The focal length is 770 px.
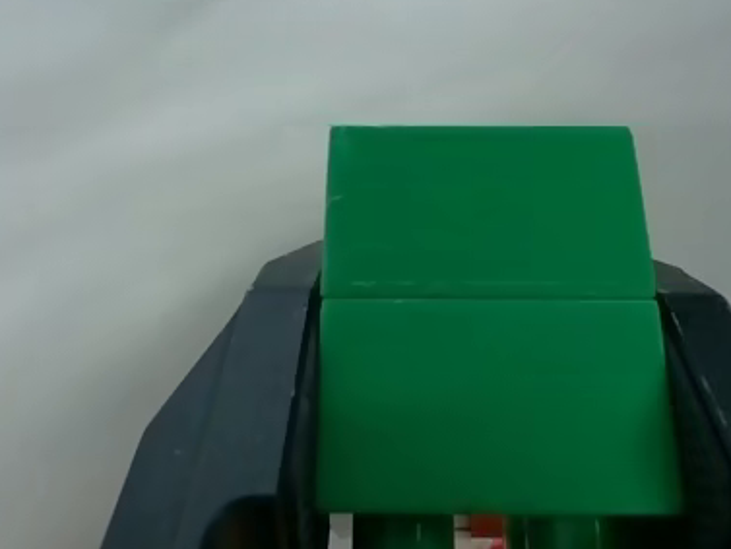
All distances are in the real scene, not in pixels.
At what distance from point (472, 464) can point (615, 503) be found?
0.50 inches

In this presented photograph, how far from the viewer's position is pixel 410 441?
7.0cm

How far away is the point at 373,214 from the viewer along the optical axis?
7.8cm

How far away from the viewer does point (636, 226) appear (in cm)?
7.6

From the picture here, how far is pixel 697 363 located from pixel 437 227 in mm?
28

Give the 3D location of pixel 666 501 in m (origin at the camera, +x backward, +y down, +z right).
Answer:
(-0.066, 0.020, 0.026)

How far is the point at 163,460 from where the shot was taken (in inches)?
2.48

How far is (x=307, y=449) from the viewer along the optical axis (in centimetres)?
6.6

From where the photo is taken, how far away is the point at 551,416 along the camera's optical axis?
6.9 cm

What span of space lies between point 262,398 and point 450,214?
27 mm

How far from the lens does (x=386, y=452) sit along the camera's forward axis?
0.228 feet

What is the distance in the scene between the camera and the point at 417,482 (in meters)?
0.069

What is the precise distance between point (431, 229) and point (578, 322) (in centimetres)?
1.7

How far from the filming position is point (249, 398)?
0.215ft

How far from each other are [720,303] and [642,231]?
0.035 ft

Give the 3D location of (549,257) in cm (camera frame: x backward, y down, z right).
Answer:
(-7.5, -0.2, 1.8)

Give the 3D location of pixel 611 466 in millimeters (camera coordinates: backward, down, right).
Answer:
(-67, 17, 22)
